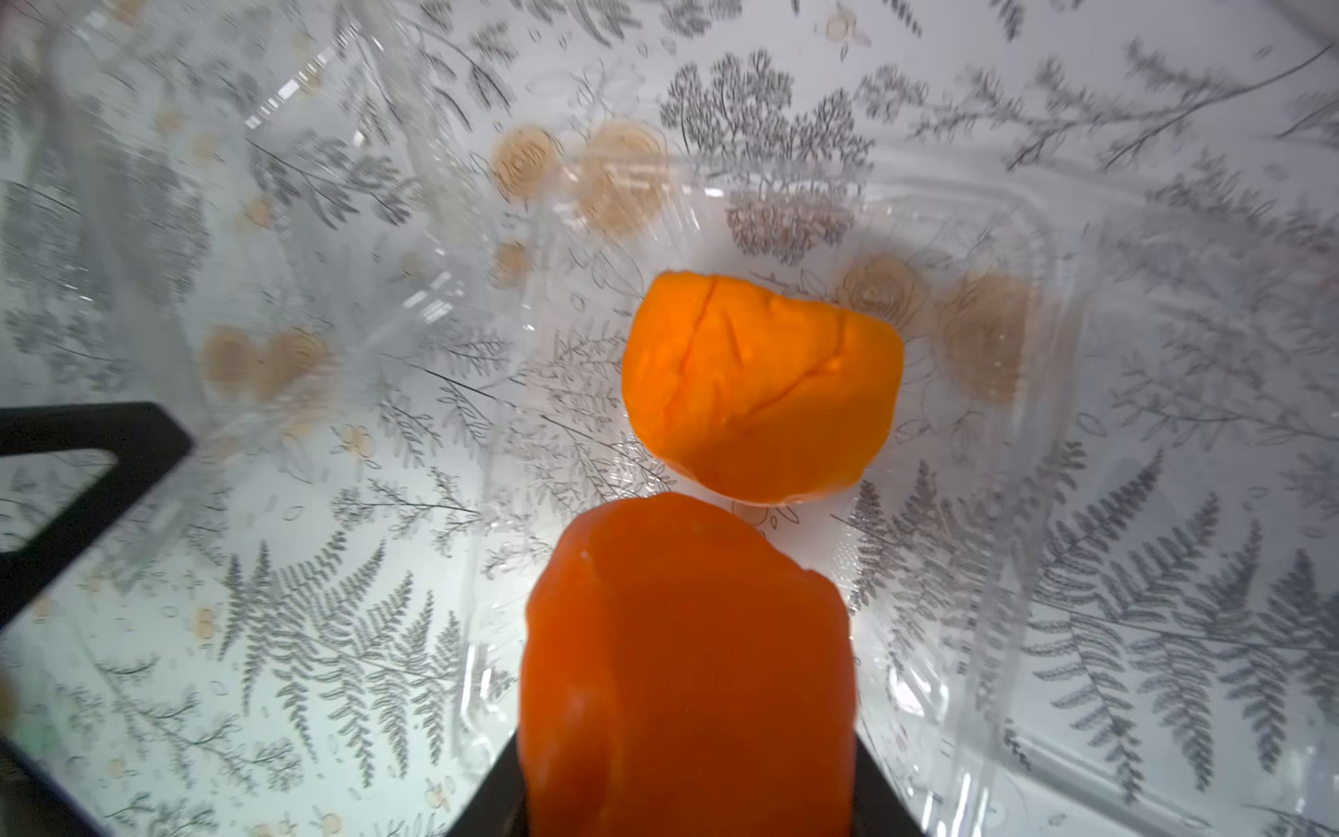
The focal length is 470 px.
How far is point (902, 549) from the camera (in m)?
0.159
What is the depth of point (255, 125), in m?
0.220
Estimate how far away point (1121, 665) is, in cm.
14.6
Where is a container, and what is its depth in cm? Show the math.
Position in the image: (936, 254)
Edge pixels: (497, 433), (1048, 509)
Size in pixels = √((1048 - 497)² + (509 - 433)²) = 556 px
True size ≈ 19.8 cm
Depth = focal length × true size / size in pixels = 470 × 19.8 / 556 = 16.7 cm
